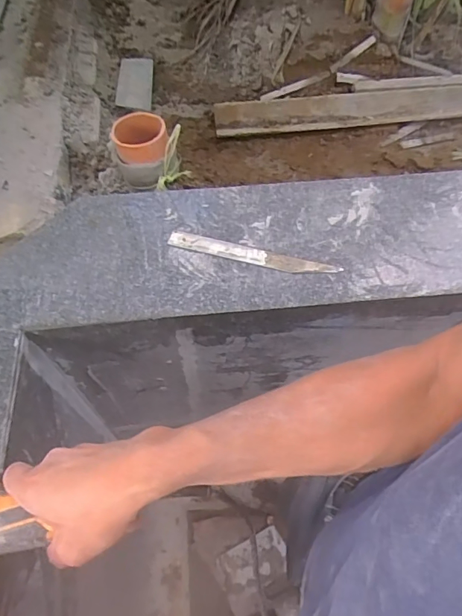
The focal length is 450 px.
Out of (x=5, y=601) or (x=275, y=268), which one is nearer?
(x=5, y=601)

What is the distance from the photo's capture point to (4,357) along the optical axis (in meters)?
0.515

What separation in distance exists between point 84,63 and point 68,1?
19.2cm

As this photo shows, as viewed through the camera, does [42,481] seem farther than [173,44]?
No

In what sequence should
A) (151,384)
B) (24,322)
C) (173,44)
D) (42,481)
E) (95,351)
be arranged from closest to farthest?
1. (42,481)
2. (24,322)
3. (95,351)
4. (151,384)
5. (173,44)

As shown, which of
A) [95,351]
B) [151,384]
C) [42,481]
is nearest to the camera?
[42,481]

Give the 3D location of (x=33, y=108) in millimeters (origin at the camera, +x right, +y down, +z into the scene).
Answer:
(-359, -364, 811)

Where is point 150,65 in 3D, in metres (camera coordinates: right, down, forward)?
(-0.179, -0.544, 0.998)

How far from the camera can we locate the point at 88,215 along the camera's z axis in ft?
2.076

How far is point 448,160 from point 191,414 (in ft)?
2.257

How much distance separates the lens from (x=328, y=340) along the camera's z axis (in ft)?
2.123

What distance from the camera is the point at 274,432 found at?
321mm

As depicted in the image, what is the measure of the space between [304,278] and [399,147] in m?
0.449

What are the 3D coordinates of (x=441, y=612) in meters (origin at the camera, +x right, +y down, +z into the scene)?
(0.074, 0.107, 0.157)

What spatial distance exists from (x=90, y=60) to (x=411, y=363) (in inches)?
39.81

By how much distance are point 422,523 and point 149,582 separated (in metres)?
1.294

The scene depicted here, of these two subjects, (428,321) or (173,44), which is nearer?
(428,321)

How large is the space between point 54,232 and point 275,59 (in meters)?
0.595

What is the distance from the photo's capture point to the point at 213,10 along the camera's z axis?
107.7 centimetres

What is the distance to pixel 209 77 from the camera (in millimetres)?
981

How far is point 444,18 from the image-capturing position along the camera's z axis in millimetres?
892

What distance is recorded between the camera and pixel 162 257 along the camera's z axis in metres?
0.591

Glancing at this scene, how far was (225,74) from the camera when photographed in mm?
963
